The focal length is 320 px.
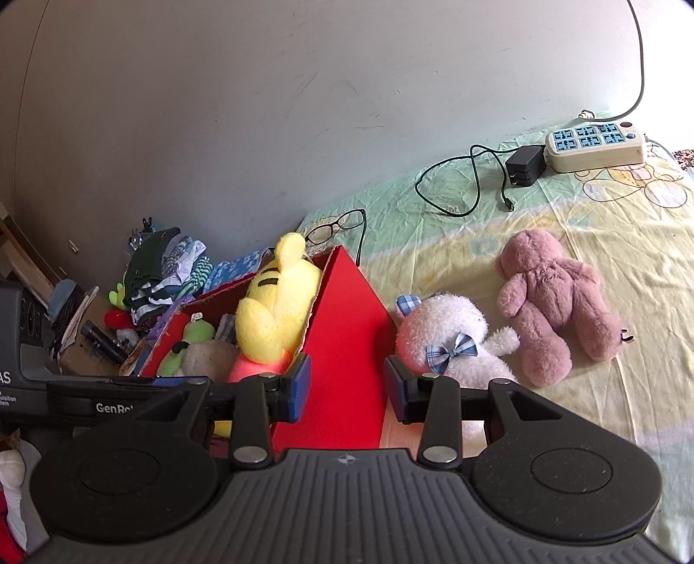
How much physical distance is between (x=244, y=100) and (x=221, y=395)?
71.8cm

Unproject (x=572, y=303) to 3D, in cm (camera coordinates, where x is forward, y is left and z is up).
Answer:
(22.4, -18.7, -1.9)

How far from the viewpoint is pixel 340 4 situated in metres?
0.428

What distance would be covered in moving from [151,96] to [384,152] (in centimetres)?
64.1

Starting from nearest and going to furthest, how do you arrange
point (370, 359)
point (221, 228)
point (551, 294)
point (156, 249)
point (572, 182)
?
1. point (551, 294)
2. point (370, 359)
3. point (572, 182)
4. point (156, 249)
5. point (221, 228)

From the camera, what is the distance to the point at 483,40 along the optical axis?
1.370ft

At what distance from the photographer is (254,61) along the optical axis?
1.787 feet

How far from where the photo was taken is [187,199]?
0.881 meters

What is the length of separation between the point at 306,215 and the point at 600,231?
2.226ft

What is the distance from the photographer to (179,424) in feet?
0.202

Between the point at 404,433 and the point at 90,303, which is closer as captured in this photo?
the point at 404,433

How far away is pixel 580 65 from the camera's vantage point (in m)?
0.377

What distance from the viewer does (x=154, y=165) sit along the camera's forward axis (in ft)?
2.656

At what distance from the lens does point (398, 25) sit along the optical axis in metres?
0.441

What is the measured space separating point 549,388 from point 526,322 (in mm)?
60

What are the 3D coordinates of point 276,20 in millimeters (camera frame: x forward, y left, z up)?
(469, 141, 512)

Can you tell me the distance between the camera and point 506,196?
0.422m

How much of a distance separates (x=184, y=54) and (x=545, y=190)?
789 millimetres

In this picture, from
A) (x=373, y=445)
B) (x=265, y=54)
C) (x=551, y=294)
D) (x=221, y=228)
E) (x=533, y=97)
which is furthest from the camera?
(x=221, y=228)

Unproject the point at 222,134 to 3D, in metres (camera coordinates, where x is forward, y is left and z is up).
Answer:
(0.696, 0.311, 0.360)

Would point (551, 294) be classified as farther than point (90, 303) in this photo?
No

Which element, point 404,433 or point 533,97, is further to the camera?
point 533,97

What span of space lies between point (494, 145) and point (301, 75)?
16.14 inches
